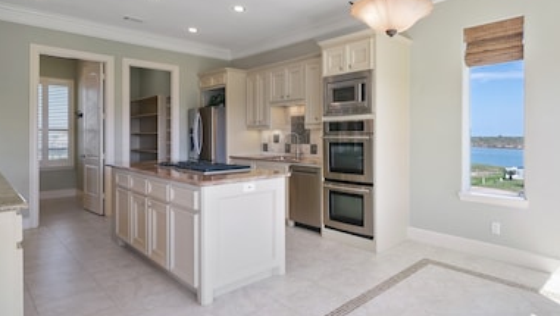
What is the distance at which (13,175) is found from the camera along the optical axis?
517cm

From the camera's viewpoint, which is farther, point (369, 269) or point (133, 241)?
point (133, 241)

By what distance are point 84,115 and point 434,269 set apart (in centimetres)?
622

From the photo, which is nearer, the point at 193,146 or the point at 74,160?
the point at 193,146

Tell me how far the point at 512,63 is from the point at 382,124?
1.35 m

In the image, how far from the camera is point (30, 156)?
5.22m

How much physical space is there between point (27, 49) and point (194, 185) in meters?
3.91

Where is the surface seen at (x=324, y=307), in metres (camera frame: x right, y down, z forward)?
(0.33, 1.05, 2.49)

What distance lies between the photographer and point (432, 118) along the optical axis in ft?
11.7

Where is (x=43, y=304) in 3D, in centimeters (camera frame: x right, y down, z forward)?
(-162, 103, 289)

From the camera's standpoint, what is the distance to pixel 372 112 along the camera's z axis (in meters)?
3.54

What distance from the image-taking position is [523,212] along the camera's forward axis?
288 centimetres

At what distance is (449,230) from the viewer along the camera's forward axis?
3489mm

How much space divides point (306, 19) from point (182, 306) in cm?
368

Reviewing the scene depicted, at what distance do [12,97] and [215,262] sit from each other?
13.2 ft

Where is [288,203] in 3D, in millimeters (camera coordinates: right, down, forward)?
(169, 602, 4793)

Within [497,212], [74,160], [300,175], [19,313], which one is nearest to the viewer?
[19,313]

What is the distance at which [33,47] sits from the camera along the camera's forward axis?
17.0 feet

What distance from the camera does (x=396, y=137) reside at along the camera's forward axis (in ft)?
12.1

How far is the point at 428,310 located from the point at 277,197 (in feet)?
4.78

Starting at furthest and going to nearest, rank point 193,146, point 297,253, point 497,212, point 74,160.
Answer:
point 74,160
point 193,146
point 297,253
point 497,212

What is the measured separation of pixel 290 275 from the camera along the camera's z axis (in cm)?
311

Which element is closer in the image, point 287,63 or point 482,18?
point 482,18
